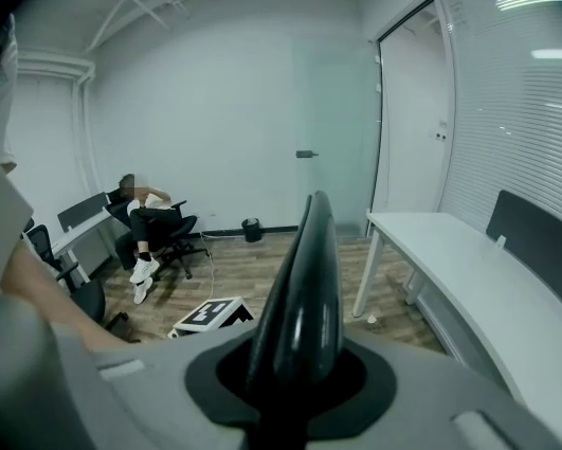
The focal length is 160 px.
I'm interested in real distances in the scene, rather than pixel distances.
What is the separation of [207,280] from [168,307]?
0.440 meters

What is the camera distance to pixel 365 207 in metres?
1.775

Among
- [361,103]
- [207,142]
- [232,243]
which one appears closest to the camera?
[361,103]

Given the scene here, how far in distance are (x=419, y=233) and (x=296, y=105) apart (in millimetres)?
1580

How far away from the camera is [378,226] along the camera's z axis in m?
0.639

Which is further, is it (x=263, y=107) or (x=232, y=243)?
(x=232, y=243)

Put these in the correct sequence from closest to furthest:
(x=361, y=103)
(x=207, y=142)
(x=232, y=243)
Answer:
(x=361, y=103), (x=207, y=142), (x=232, y=243)

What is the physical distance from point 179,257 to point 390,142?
9.244 feet

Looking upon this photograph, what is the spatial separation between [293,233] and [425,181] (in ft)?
5.851

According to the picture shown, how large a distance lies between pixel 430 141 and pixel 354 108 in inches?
36.67

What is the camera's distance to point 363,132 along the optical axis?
56.82 inches

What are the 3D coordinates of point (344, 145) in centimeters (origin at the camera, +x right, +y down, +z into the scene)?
(64.8, -84.4, 152.3)

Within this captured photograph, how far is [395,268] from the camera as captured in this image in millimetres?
1347

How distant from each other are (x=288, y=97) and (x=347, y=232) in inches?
66.71

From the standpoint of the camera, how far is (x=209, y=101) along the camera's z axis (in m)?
1.489

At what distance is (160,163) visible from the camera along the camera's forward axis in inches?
69.70

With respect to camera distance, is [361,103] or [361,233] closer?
[361,103]

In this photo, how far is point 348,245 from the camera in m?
1.805

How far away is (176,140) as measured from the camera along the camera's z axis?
166.2 centimetres

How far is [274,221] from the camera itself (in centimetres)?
207.3

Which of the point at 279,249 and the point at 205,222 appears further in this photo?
the point at 205,222

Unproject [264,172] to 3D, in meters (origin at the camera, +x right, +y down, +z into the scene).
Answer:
(-0.198, -0.609, 1.814)

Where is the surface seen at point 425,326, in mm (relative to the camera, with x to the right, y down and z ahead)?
(1043, 720, 749)
